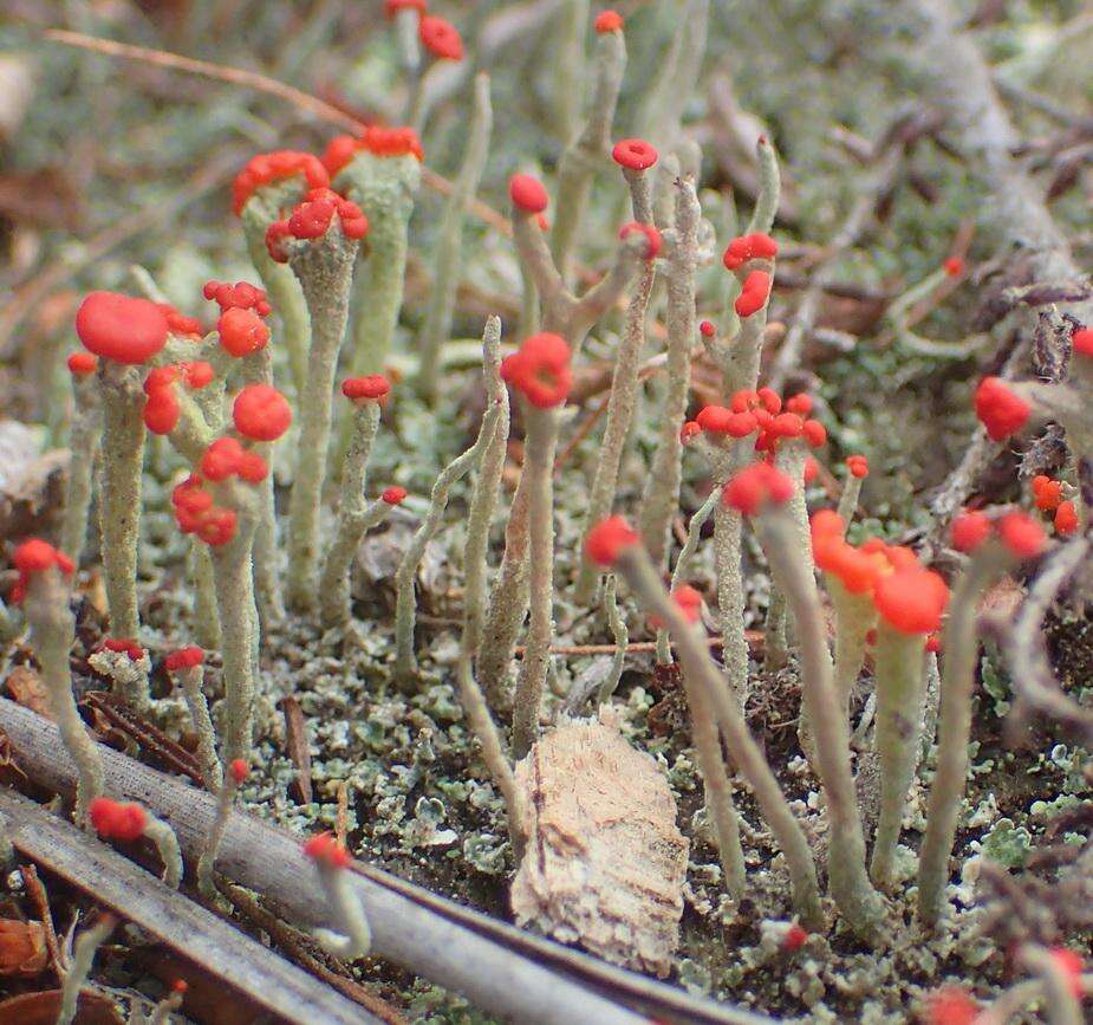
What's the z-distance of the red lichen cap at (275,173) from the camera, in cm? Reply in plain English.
In this image, the depth of the red lichen cap at (275,173) is roughly 8.7 centimeters.
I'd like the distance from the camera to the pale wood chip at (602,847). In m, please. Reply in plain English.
The distance between the lens and the pale wood chip at (602,847) is 0.075 meters.
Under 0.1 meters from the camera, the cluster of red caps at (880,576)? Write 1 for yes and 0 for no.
1
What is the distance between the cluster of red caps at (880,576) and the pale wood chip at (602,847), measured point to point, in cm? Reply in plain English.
Between the cluster of red caps at (880,576) and the pale wood chip at (602,847), the distance is 1.8 centimeters.
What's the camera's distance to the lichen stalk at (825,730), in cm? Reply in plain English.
Seen from the camera, the lichen stalk at (825,730) lies at a depth of 6.7 centimeters.
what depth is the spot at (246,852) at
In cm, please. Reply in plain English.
The spot at (246,852) lies at roughly 7.3 centimeters from the camera.
